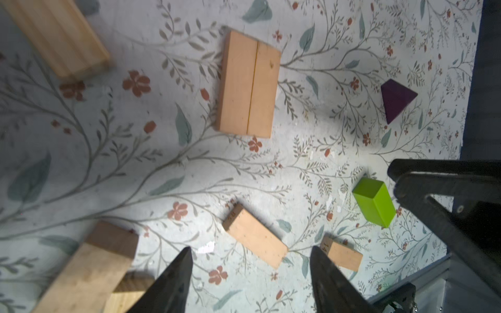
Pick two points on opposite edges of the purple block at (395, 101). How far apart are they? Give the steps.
Actual size: about 4.2 cm
Edges: (381, 87), (403, 109)
Size in the image = sqrt((403 - 381)^2 + (109 - 87)^2) = 31 px
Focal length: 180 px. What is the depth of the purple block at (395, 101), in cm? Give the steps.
Depth = focal length * actual size / size in the image = 180 * 4.2 / 31 = 24.4 cm
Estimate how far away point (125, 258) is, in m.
0.109
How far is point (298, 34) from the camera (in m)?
0.184
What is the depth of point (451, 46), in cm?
34.2
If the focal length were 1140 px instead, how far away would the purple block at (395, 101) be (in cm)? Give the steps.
Depth = focal length * actual size / size in the image = 1140 * 4.2 / 31 = 154.5 cm
